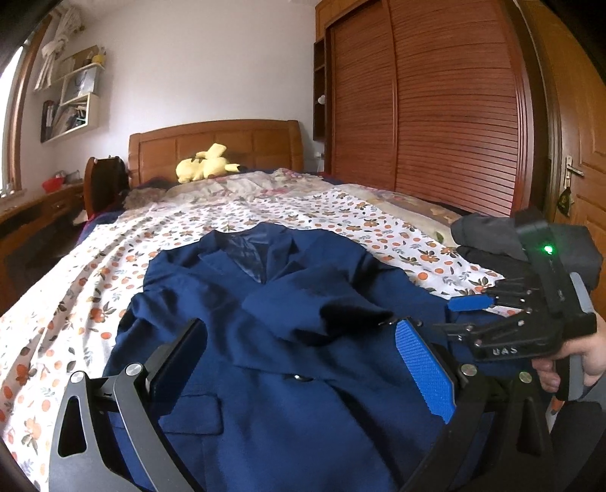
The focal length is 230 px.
Let me know whether the navy blue suit jacket @ [265, 341] is farther from the camera than 40 cm. Reply YES or NO. -> NO
How far does the camera sit from the surface at [300, 104] in centimeters? -> 187.4 cm
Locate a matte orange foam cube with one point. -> Not in this picture
Where in the image can you see the wardrobe? -> [436, 114]
Give the pixel coordinates of a wooden headboard. -> [260, 145]
